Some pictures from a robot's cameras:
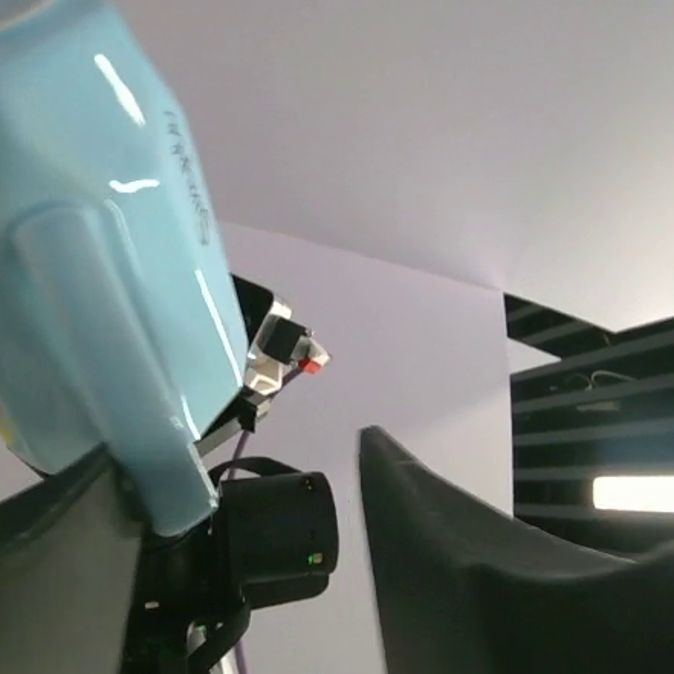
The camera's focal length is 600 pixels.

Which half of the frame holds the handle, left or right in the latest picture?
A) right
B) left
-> B) left
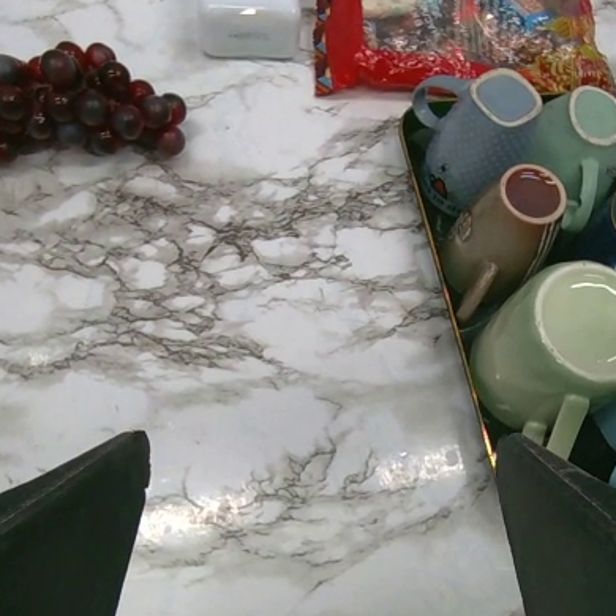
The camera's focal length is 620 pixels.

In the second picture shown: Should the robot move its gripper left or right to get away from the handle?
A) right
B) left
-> B) left
